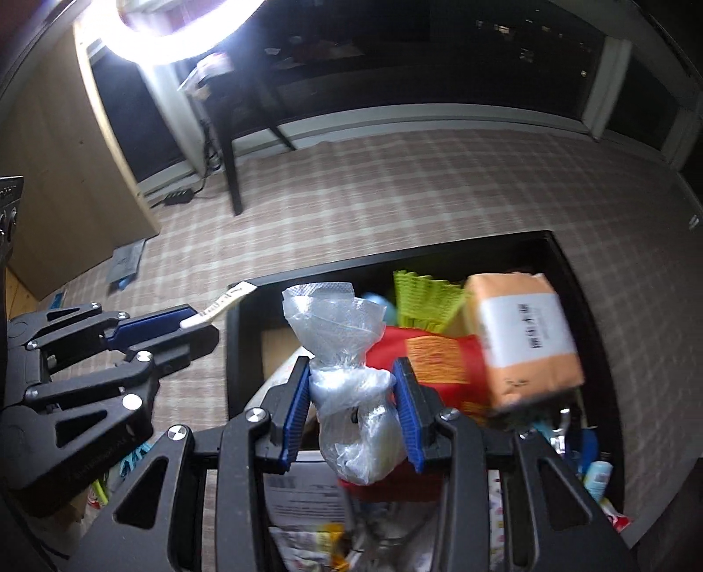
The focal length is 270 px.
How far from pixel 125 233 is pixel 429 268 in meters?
0.441

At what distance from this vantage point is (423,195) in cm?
30.8

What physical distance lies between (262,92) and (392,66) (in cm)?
21.3

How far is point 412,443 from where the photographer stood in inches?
2.80

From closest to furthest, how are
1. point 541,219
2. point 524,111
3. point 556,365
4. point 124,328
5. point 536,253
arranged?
point 124,328
point 556,365
point 536,253
point 541,219
point 524,111

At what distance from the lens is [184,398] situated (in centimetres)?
22.3

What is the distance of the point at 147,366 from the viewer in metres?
0.084

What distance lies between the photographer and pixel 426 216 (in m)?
0.291

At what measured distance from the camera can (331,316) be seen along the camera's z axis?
107 mm

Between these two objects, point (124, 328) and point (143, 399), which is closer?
point (143, 399)

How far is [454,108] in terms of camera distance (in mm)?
384

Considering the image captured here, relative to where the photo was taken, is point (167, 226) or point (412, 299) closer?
point (412, 299)

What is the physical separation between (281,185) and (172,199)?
0.203 m

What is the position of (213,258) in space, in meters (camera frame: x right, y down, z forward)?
(-0.167, -0.042, 0.296)

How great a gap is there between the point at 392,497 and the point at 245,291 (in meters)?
0.145

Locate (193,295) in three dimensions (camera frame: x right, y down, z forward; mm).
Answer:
(-184, 2, 276)

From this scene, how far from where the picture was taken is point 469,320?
0.195 metres

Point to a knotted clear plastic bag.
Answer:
[346,396]
